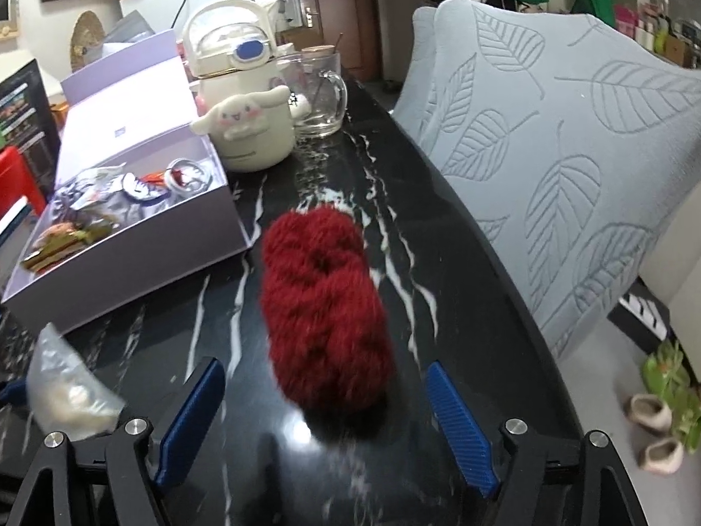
(1) Which one is less deep in the scene, the white character kettle or the box?
Solution: The box
(2) Tell me how wide the fuzzy red yarn roll is. Roughly is fine.
Solution: ~5 cm
